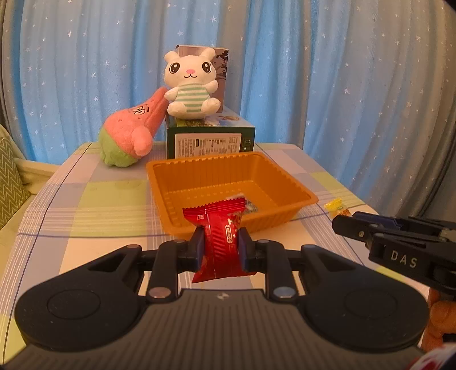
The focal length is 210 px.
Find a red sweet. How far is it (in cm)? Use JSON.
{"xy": [221, 236], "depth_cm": 14.6}
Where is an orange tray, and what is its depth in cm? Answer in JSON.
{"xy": [285, 182], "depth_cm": 43.2}
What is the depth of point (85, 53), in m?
0.649
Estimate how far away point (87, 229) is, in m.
0.323
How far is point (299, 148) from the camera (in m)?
0.793
